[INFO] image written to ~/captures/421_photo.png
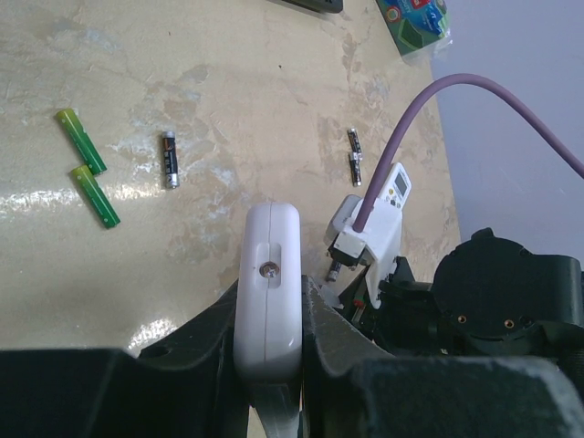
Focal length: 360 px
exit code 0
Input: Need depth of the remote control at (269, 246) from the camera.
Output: approximately 9.7 cm
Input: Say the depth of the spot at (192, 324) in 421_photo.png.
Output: approximately 9.0 cm
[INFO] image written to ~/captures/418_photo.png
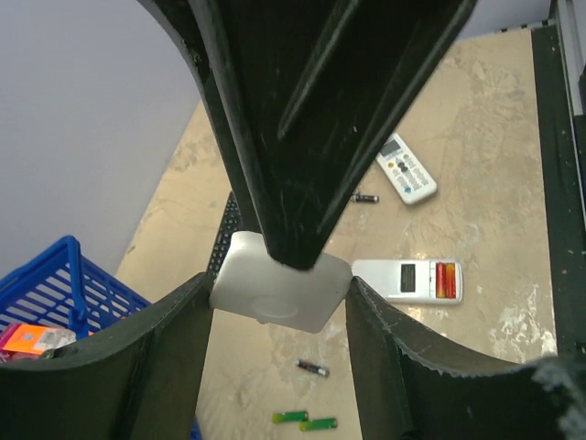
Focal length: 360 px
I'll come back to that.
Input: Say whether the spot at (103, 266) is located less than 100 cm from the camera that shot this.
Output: yes
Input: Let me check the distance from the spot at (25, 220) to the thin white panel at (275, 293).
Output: approximately 60.9 cm
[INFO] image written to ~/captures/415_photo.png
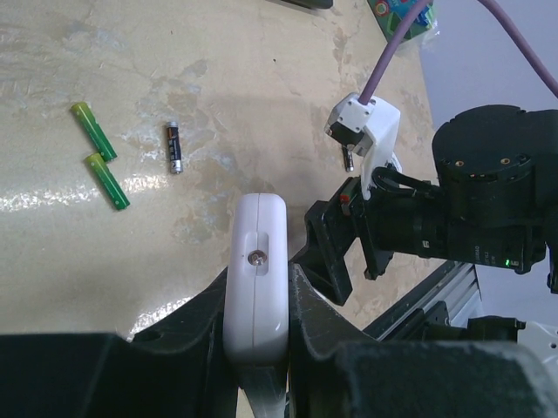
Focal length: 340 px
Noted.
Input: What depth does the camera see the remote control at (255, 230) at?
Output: approximately 9.8 cm
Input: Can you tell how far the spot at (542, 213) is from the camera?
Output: approximately 20.5 cm
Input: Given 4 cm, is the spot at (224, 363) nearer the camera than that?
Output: no
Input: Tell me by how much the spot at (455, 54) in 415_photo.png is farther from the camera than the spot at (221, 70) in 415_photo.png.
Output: approximately 34.5 cm
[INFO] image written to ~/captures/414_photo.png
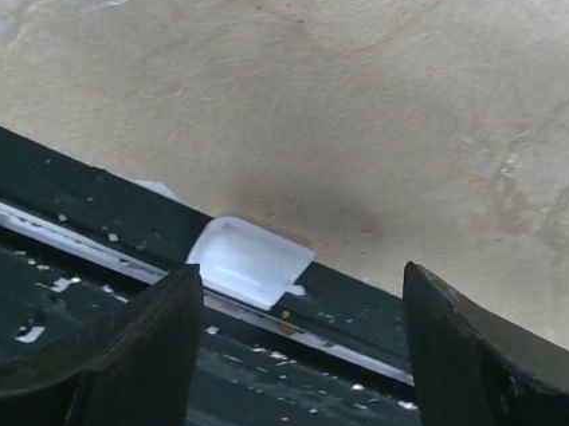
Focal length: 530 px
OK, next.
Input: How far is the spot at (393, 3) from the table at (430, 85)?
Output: approximately 2.3 cm
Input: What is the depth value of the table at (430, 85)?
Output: approximately 13.9 cm
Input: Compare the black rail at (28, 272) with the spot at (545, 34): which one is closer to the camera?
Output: the spot at (545, 34)
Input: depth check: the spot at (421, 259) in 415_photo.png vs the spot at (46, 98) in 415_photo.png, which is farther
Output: the spot at (421, 259) in 415_photo.png
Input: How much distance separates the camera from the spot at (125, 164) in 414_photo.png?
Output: approximately 15.9 cm
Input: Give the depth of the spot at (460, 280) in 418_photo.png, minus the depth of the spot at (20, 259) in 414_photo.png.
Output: 24.0 cm
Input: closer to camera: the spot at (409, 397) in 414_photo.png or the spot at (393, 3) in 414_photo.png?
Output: the spot at (393, 3) in 414_photo.png
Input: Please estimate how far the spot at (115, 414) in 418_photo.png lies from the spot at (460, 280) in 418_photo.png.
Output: approximately 41.8 cm
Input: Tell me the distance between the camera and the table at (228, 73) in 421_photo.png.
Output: approximately 32.8 cm
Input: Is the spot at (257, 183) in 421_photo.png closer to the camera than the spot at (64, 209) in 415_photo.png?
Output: no
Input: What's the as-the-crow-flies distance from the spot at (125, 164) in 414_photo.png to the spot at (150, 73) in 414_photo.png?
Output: approximately 3.0 cm
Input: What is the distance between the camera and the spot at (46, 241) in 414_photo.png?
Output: approximately 18.5 cm
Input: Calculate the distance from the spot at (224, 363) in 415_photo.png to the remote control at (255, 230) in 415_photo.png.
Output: approximately 3.7 cm
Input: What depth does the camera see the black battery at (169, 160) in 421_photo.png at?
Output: approximately 27.0 cm
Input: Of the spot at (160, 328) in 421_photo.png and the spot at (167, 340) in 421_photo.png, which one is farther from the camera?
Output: the spot at (160, 328) in 421_photo.png
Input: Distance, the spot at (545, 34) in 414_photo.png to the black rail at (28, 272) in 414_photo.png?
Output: approximately 17.2 cm
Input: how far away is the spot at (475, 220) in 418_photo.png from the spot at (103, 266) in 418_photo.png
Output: approximately 64.4 cm
